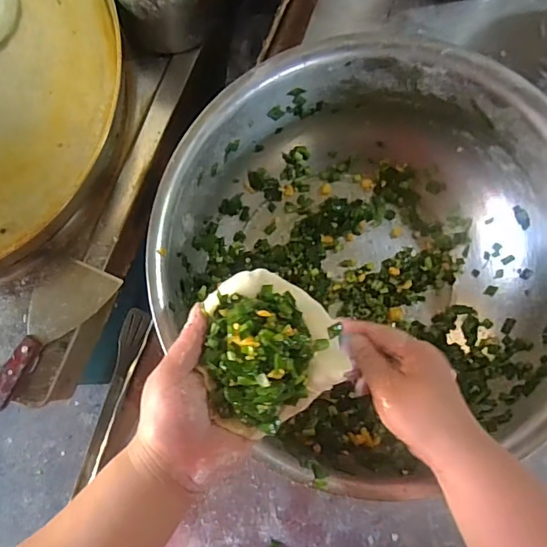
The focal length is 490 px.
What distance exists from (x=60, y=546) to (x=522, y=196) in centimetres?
49.8

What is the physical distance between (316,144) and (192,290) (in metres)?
0.20

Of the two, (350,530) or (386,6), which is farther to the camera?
(386,6)

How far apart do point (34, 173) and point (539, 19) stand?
598mm

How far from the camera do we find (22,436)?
3.603ft

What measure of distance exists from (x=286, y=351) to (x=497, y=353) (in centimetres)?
27.5

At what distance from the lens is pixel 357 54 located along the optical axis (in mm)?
473

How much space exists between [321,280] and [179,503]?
287 millimetres

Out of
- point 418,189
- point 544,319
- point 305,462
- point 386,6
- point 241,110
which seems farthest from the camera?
point 386,6

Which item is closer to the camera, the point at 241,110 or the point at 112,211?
the point at 241,110

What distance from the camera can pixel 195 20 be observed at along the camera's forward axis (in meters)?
0.62

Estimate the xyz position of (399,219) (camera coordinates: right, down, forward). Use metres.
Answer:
(0.123, -0.052, 0.571)

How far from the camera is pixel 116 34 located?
578 millimetres

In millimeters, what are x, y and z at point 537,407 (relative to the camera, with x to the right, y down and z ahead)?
(213, 118, 454)

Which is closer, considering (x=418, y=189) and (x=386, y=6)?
(x=418, y=189)

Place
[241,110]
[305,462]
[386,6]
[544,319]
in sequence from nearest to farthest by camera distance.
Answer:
[305,462]
[241,110]
[544,319]
[386,6]

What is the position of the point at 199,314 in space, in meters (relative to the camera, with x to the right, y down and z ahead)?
(-0.056, 0.030, 0.341)

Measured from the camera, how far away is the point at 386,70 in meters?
0.49

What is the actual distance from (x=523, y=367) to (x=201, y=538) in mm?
345

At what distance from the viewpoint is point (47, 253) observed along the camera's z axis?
22.48 inches

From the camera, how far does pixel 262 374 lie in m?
0.32

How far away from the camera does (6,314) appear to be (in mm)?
544

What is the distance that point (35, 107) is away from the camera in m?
0.57
